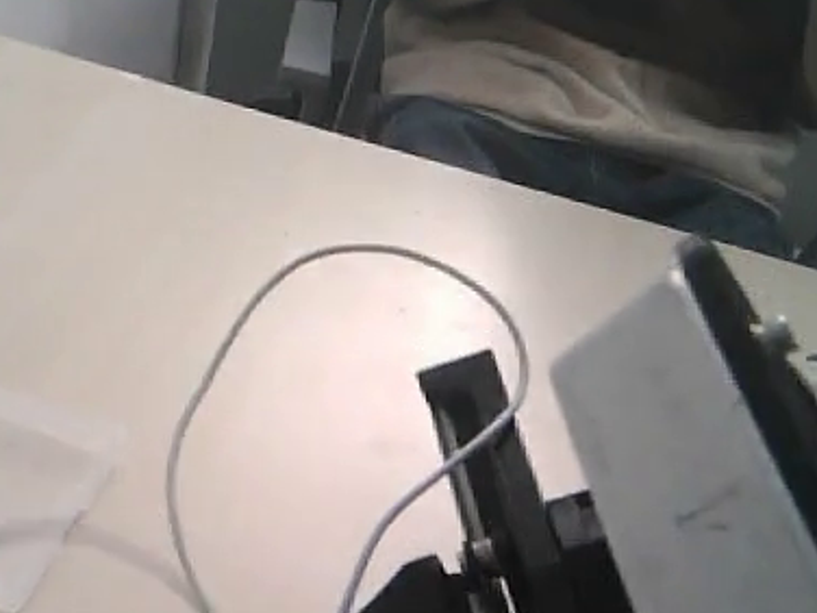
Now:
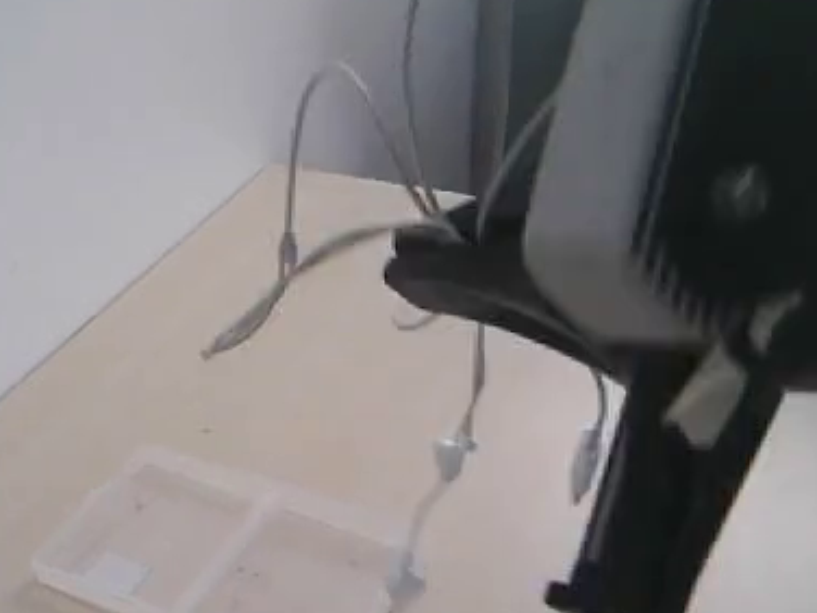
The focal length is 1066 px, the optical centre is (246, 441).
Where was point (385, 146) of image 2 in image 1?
[90, 31]
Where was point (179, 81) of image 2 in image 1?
out of view
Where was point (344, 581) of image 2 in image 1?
[26, 483]
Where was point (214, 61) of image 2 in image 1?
out of view
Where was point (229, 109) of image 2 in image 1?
out of view
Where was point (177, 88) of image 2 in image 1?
out of view
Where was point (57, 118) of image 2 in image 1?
out of view
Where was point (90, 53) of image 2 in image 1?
out of view
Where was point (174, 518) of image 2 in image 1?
out of view
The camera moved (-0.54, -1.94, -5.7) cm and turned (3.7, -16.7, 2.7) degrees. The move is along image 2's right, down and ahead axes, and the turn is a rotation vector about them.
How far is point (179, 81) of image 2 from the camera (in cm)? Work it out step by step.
Match in image 1: out of view, so can't triangulate
Depth by eye ~ 78.8 cm
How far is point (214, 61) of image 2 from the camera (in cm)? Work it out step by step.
Match in image 1: out of view, so can't triangulate
Depth by eye ~ 82.2 cm
